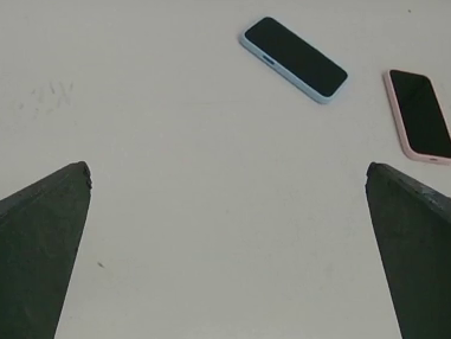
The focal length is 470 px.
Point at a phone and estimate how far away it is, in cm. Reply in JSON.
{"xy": [302, 64], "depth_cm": 62.3}
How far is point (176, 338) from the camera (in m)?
0.397
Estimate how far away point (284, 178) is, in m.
0.522
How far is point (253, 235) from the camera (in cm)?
47.2
